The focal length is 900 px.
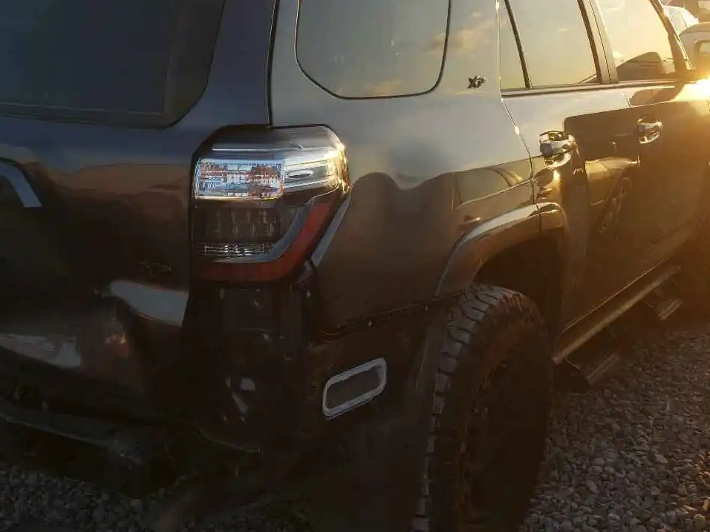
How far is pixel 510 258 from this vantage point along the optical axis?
9.24 ft

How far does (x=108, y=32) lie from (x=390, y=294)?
888mm

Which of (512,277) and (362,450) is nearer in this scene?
(362,450)

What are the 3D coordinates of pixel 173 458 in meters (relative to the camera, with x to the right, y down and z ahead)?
(-0.40, 0.42, 2.01)

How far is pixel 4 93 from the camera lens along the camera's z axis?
212 centimetres

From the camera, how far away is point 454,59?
248 cm

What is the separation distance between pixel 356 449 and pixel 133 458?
555 mm

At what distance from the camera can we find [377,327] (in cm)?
210

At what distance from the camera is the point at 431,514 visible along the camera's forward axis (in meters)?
2.45

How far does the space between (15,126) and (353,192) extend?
79 centimetres

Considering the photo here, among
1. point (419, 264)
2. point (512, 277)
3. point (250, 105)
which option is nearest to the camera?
point (250, 105)

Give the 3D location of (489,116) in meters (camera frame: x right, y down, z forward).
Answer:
(0.38, -0.42, 2.53)

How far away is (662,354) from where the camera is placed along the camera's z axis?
184 inches

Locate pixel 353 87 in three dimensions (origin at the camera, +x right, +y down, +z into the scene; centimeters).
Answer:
(0, -42, 211)

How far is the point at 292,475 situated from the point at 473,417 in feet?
2.21

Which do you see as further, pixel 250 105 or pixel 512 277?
pixel 512 277

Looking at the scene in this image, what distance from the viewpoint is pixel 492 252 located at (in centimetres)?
245

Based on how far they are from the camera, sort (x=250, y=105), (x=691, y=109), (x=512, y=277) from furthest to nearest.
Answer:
(x=691, y=109) → (x=512, y=277) → (x=250, y=105)

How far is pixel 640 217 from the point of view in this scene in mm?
3646

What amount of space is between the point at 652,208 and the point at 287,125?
91.2 inches

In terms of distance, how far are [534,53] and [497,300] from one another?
89 cm

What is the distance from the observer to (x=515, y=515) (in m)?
2.94

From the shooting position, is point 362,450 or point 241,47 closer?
point 241,47
